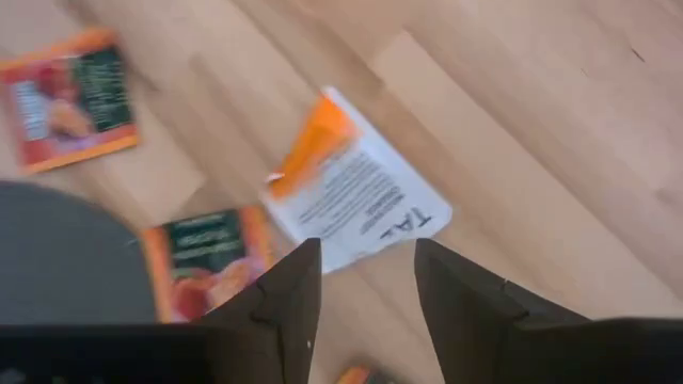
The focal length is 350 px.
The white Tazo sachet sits 2 inches from the gripper's fingertips.
